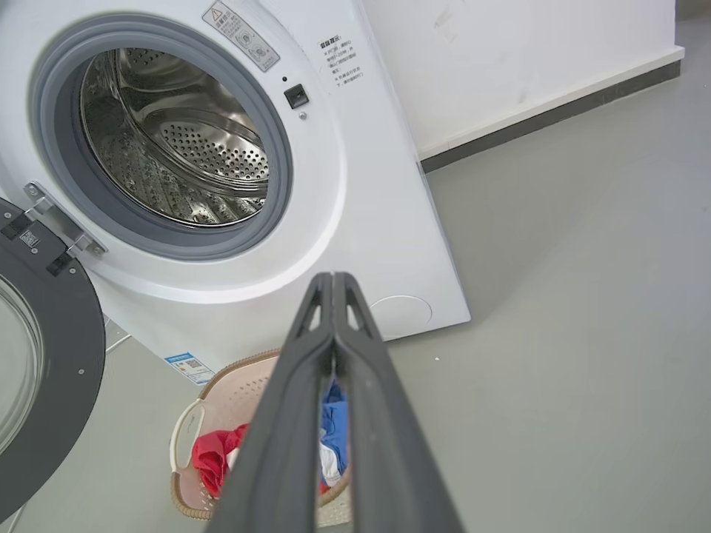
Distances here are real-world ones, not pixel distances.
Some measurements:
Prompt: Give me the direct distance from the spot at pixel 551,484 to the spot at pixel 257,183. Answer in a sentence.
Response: It's about 807 mm.

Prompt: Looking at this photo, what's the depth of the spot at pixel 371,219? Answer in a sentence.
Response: I'd estimate 508 mm.

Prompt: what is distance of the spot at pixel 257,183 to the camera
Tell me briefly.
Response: 891 mm.

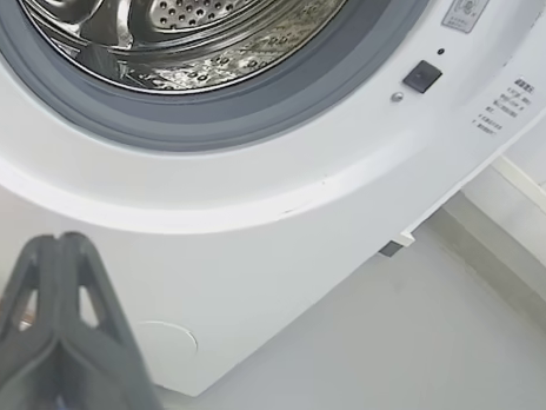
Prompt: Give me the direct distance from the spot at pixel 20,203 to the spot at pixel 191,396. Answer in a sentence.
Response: It's about 383 mm.

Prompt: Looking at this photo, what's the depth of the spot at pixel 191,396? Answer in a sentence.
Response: I'd estimate 751 mm.

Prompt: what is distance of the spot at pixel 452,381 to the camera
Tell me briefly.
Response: 1296 mm.

